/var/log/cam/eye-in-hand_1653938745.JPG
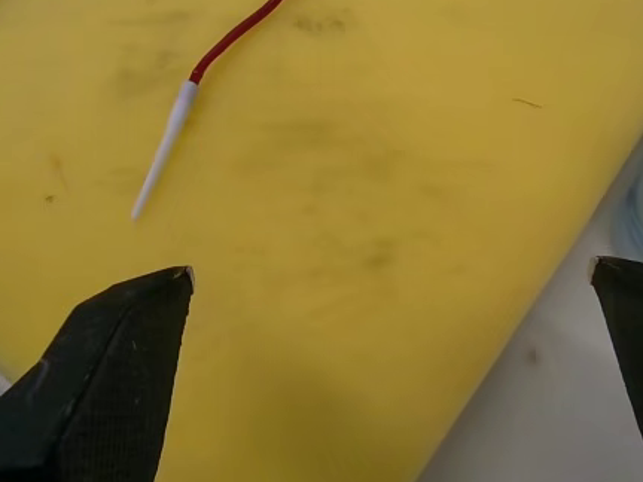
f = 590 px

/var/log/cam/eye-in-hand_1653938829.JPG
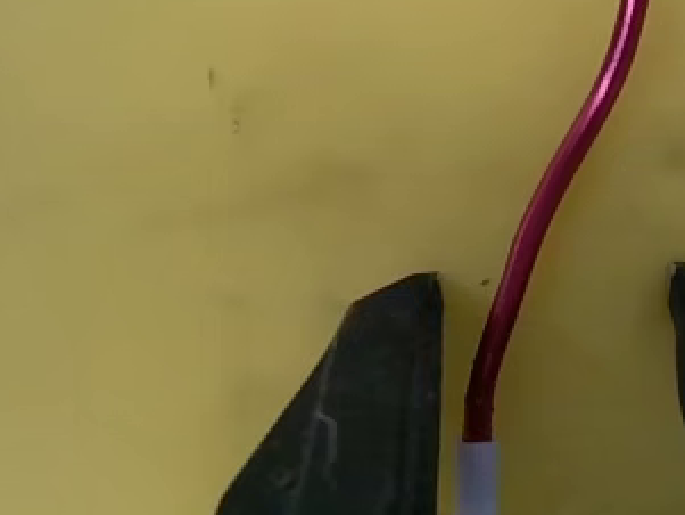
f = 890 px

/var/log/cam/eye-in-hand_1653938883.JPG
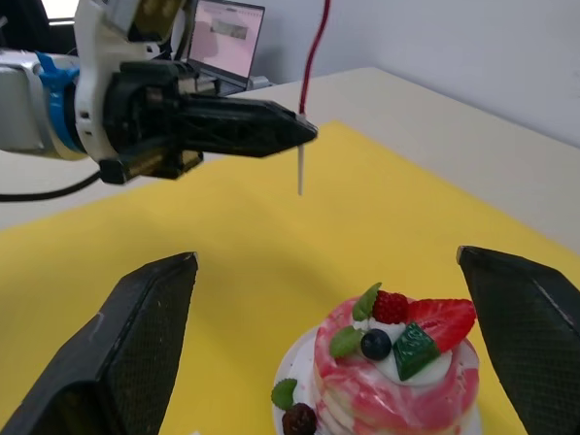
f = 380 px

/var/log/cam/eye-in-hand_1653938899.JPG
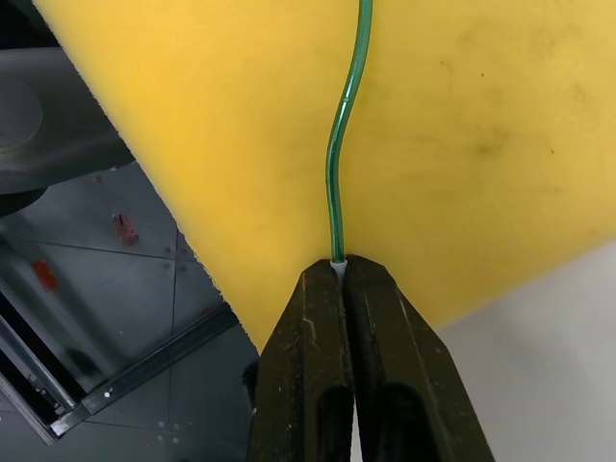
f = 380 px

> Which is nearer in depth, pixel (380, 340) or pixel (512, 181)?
Pixel (380, 340)
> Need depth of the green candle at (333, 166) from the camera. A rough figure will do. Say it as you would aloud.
Nine centimetres
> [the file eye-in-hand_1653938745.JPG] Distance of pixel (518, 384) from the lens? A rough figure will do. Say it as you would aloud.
Fourteen centimetres
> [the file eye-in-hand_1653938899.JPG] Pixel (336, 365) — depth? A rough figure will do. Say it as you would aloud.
Six centimetres
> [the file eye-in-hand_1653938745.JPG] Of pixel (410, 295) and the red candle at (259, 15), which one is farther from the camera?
The red candle at (259, 15)
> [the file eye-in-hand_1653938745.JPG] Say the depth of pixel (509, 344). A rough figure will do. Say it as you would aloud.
Fourteen centimetres
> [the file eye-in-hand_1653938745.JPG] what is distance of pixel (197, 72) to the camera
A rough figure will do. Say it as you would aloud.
Seventeen centimetres
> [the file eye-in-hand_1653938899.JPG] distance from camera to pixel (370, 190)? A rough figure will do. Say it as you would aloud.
Nine centimetres
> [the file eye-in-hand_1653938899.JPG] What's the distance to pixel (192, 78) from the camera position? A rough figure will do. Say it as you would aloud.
Nine centimetres
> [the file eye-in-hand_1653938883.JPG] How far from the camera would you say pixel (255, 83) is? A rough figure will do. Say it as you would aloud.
One hundred fifteen centimetres
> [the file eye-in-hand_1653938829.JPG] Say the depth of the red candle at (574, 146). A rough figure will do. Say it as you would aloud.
Ten centimetres
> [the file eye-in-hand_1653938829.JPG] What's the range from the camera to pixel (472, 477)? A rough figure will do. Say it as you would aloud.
Ten centimetres
